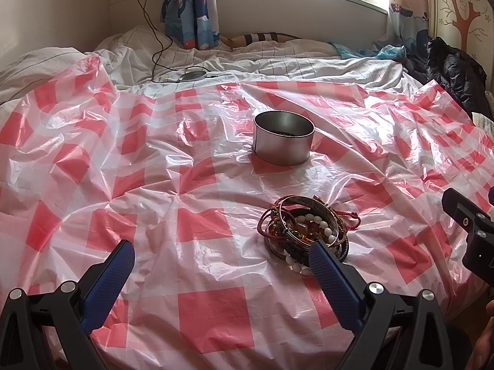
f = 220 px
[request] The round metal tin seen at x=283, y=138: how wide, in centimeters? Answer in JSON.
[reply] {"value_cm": 8.8}
